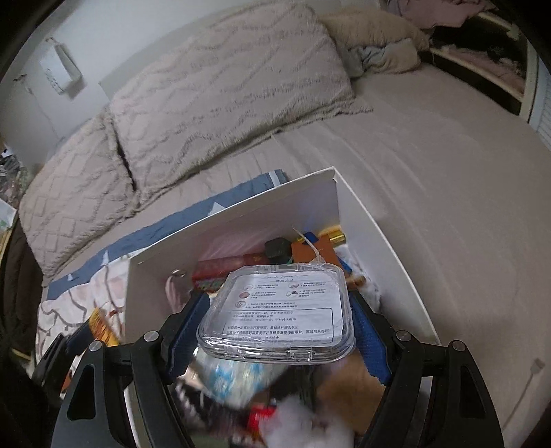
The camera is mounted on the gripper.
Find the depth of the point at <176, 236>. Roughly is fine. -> 0.21 meters
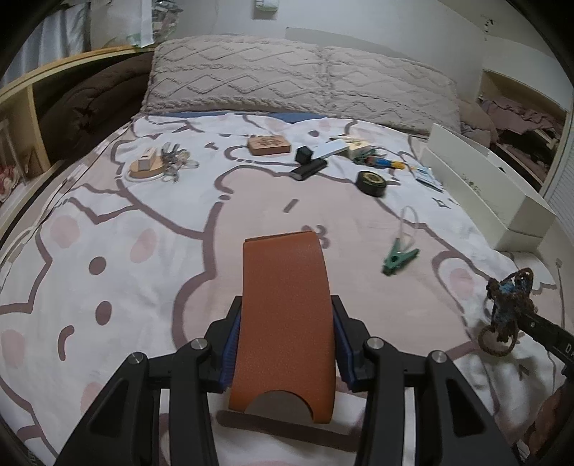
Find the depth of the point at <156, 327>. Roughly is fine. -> 0.14 meters
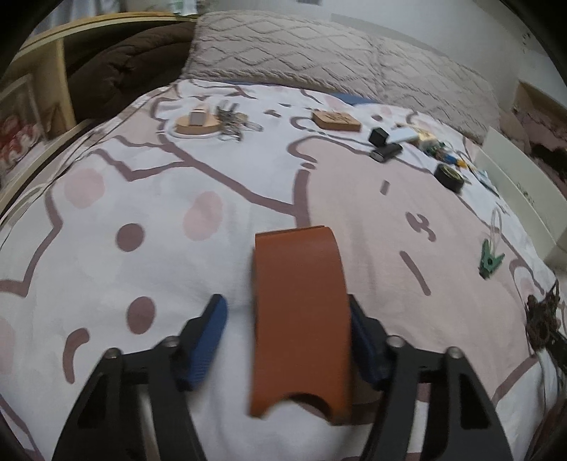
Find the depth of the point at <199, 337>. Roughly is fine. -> 0.08 meters
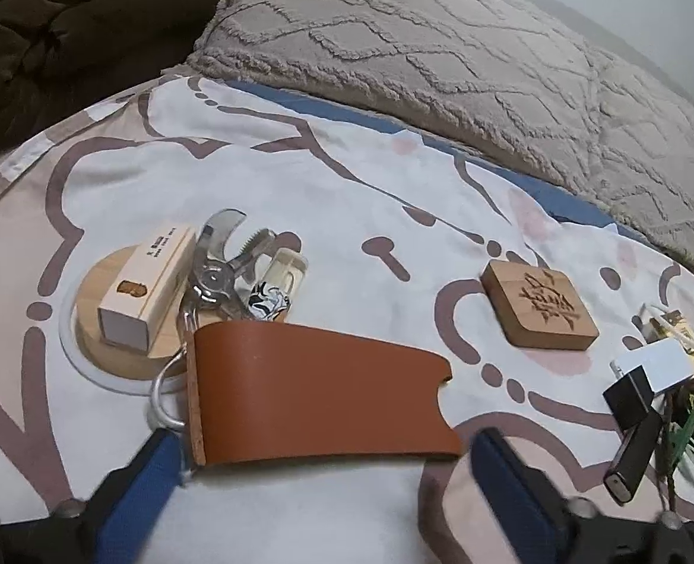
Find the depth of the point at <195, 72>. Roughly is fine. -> 0.44 meters
